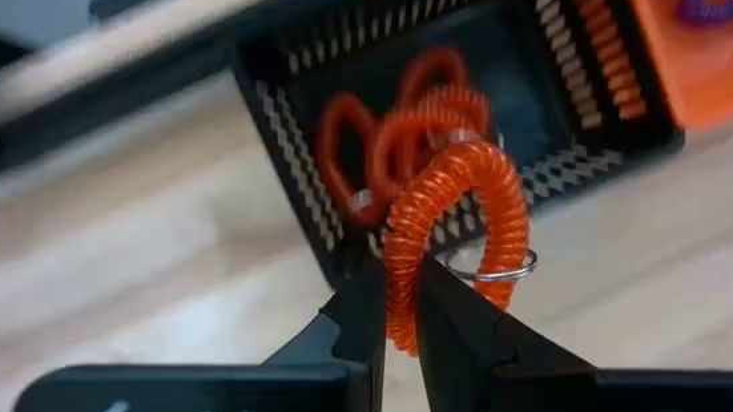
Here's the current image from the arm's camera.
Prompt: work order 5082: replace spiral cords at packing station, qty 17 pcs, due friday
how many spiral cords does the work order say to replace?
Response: 17 pcs

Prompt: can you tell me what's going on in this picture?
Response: a black gripper is holding a coiled orange loop with a metal ring on it, above a black basket with more orange loops inside.

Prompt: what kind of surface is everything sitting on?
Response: a pale, wood-look surface

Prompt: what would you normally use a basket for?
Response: holding or storing small things

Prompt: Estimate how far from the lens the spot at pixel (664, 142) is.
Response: 17.0 centimetres.

